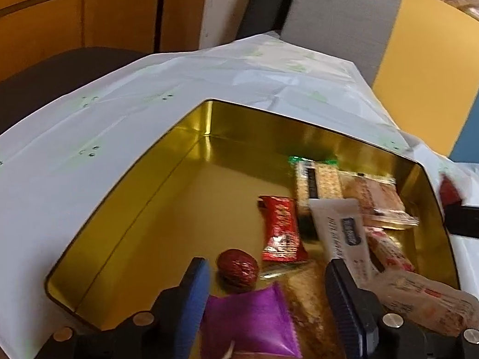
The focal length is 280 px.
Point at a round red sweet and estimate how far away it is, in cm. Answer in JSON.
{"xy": [236, 266], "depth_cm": 19.8}
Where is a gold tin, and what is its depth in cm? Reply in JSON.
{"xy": [185, 201], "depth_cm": 25.9}
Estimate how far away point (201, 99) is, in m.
0.418
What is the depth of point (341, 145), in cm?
31.7
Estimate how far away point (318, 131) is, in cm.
31.4
